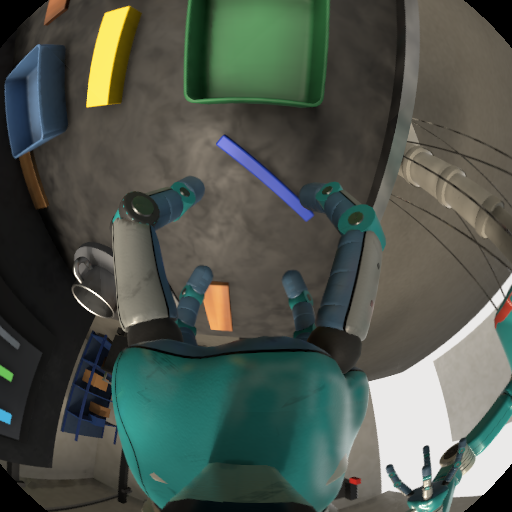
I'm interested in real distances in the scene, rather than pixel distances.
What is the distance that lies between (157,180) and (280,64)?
7.44 inches

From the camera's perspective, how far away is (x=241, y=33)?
0.101 meters

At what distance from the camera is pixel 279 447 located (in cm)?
2.1

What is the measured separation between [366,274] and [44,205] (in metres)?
0.449

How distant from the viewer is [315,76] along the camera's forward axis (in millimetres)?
116

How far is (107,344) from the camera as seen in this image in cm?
302.0

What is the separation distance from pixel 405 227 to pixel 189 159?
1713 mm

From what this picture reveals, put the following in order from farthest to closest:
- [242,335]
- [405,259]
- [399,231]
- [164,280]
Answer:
[405,259], [399,231], [242,335], [164,280]

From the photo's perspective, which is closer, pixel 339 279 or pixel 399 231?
pixel 339 279

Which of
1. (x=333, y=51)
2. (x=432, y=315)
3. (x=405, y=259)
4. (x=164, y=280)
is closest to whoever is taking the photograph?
(x=164, y=280)

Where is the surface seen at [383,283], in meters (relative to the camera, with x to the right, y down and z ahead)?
(1.316, 0.284, 1.748)

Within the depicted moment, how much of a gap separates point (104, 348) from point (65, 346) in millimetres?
4516

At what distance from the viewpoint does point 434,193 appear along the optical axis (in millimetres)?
447

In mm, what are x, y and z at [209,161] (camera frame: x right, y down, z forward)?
(-51, -104, 198)

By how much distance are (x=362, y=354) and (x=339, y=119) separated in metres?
4.129

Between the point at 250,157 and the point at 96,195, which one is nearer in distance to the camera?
the point at 250,157

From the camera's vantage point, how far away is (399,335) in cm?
271.7

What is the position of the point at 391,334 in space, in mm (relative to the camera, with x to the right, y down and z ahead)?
(2292, 1328, 2637)

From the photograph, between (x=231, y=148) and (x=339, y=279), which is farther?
(x=231, y=148)

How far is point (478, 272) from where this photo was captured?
5.539 ft

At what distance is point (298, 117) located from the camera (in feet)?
0.541

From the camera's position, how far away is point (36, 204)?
198 millimetres

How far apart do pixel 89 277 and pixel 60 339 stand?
0.216 m
